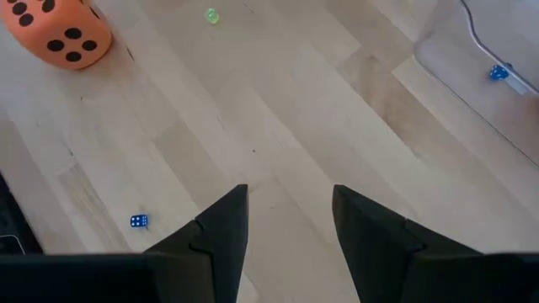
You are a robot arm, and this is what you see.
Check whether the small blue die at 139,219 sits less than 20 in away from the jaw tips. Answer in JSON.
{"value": true}
